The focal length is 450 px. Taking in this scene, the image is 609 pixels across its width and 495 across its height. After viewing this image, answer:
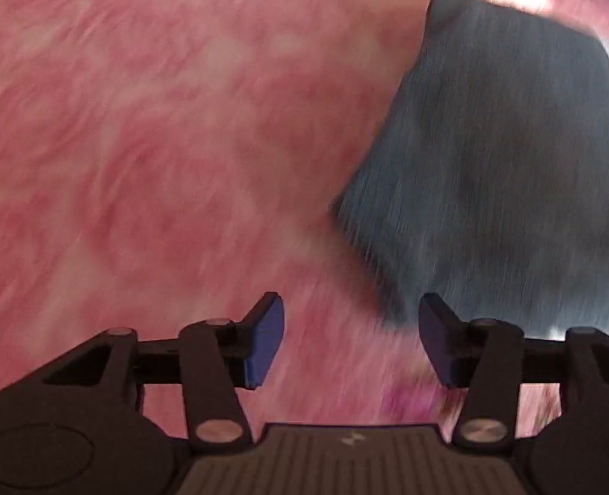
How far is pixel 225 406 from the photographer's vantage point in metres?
0.073

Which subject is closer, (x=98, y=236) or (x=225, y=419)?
(x=225, y=419)

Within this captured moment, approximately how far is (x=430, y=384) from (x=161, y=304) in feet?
0.487

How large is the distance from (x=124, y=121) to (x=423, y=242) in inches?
7.64

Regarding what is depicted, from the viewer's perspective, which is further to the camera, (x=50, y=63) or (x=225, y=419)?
(x=50, y=63)

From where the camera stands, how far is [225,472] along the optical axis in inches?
2.25

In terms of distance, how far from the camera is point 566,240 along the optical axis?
220 mm

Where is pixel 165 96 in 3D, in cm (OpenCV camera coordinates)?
(-9.1, -9.5, 27.3)

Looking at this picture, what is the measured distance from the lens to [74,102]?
26.4 centimetres

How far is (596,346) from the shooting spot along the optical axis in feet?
0.269

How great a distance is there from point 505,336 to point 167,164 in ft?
0.720

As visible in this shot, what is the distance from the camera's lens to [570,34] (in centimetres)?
25.3

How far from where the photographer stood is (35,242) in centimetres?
23.1

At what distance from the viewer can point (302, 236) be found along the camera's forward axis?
0.255 metres

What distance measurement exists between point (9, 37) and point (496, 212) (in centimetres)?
37.0

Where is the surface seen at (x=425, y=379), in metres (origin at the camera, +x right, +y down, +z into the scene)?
(0.063, 0.072, 0.231)

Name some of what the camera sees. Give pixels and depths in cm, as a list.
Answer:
- pink floral blanket (118, 80): 27.3 cm
- folded blue-grey garment (516, 168): 23.1 cm

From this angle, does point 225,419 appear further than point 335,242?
No
